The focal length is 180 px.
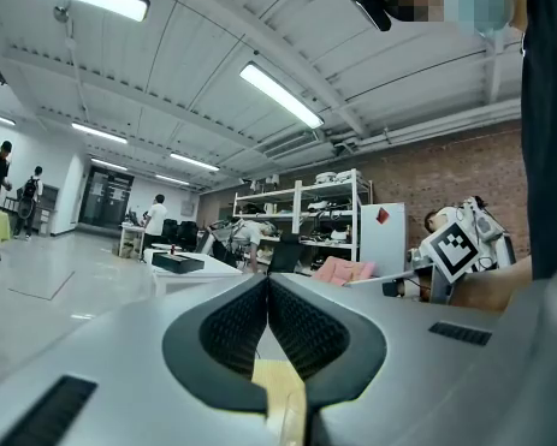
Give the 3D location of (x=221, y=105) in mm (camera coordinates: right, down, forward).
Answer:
(-932, -1920, 2491)

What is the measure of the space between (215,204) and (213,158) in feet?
4.71

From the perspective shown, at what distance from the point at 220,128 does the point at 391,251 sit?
137.74 inches

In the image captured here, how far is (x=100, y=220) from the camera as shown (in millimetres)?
4052

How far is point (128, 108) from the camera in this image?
242.8cm

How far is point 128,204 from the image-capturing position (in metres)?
4.47

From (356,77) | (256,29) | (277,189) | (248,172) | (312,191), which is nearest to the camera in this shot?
(256,29)

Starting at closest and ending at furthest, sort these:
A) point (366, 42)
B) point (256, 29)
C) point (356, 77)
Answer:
point (256, 29), point (366, 42), point (356, 77)

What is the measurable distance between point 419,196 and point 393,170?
61.6 cm

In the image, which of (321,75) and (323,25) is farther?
(321,75)

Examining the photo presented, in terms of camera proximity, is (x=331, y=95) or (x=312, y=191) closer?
(x=331, y=95)

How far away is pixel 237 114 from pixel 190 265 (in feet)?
8.89

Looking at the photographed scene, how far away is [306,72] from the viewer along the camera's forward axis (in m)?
1.59

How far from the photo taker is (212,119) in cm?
290.8

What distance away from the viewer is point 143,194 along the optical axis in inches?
184.94

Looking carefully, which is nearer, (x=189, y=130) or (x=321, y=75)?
(x=321, y=75)

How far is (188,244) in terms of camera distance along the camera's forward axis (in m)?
5.52

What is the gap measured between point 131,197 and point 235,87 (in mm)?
4664

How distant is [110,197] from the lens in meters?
4.15

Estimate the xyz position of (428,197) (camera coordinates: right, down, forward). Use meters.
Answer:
(2.227, -0.286, 2.261)

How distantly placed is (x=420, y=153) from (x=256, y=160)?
11.920 ft

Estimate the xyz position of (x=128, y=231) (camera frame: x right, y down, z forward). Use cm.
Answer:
(-423.4, 40.2, 428.0)

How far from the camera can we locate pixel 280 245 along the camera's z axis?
9.677 feet
